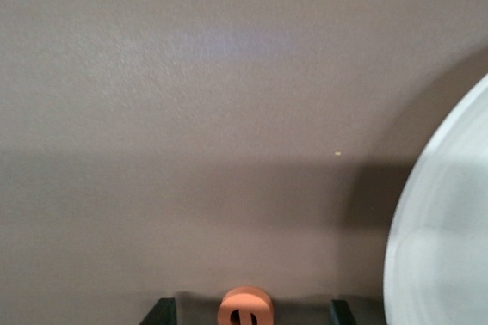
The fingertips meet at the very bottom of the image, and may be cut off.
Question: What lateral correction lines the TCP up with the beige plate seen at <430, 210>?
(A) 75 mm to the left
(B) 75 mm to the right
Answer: (B) 75 mm to the right

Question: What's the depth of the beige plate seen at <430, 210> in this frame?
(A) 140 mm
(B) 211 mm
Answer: (A) 140 mm

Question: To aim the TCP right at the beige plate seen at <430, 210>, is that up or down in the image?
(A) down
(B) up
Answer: (B) up

